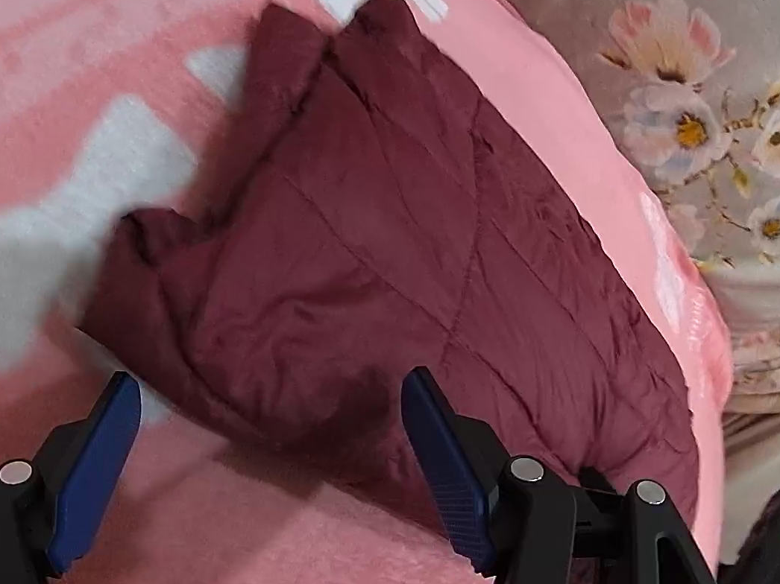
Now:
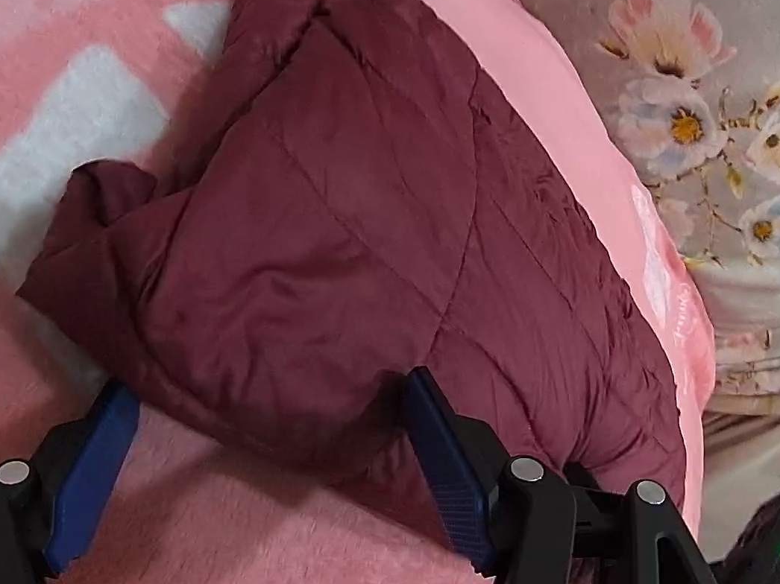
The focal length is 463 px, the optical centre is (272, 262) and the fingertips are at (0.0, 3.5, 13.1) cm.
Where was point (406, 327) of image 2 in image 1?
[415, 344]
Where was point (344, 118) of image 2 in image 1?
[353, 161]
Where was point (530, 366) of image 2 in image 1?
[532, 374]
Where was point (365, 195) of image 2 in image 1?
[373, 229]
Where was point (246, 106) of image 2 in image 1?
[266, 155]
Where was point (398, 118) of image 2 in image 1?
[402, 155]
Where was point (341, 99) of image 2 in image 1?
[350, 144]
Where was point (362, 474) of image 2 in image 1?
[380, 476]
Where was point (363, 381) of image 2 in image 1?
[378, 393]
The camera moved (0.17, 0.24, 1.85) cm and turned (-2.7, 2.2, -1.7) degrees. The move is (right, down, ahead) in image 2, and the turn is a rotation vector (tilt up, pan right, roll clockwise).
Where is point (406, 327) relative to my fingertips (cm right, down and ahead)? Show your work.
In image 1: (415, 344)
Lens distortion: too large to triangulate
Depth by eye ≈ 12.8 cm
Right of the camera ≈ 3.9 cm
Down from the camera ≈ 1.9 cm
Offset = (right, down, depth) − fingertips = (3.9, 1.9, 12.8) − (0.0, 3.5, 13.1) = (3.9, -1.6, -0.3) cm
Between the fingers? maybe
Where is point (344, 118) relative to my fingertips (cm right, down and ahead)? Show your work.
In image 1: (353, 161)
Lens distortion: too large to triangulate
Depth by eye ≈ 14.0 cm
Right of the camera ≈ 2.3 cm
Down from the camera ≈ -4.6 cm
Offset = (right, down, depth) − fingertips = (2.3, -4.6, 14.0) − (0.0, 3.5, 13.1) = (2.3, -8.1, 0.9) cm
Between the fingers? no
